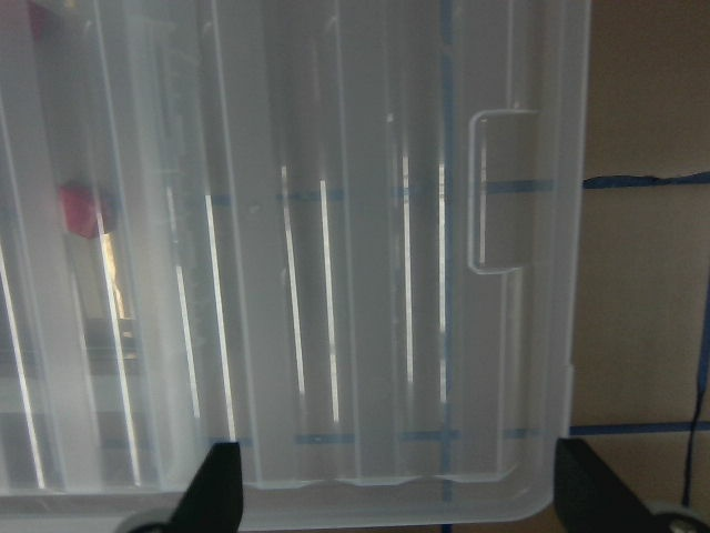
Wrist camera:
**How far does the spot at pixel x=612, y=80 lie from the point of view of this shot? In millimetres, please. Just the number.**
422

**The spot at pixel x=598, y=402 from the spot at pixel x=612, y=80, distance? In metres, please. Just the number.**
0.292

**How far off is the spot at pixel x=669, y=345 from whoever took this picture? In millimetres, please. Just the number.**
474

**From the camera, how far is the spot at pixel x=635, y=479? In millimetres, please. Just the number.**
506

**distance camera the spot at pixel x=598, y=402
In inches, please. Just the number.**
19.2

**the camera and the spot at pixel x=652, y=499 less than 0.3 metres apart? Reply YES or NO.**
NO

